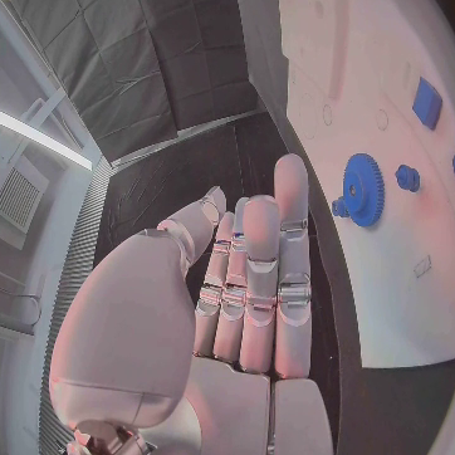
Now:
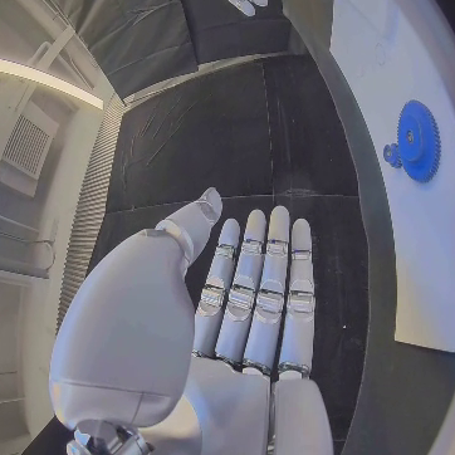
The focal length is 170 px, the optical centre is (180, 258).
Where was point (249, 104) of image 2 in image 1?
[224, 165]
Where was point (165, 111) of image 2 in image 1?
[148, 175]
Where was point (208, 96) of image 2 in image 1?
[187, 159]
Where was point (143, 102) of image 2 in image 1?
[129, 166]
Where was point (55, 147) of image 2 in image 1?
[45, 203]
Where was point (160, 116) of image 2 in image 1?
[144, 179]
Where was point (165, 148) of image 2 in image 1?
[149, 211]
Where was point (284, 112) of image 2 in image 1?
[256, 168]
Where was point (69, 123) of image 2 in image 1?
[59, 181]
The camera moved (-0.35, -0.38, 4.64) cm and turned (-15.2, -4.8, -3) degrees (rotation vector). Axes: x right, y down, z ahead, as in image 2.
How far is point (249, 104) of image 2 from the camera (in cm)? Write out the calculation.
In image 1: (224, 165)
Lens distortion: too large to triangulate
Estimated depth: about 76.7 cm
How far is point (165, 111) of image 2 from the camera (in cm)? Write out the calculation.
In image 1: (148, 175)
Lens distortion: too large to triangulate
Estimated depth: about 106.6 cm
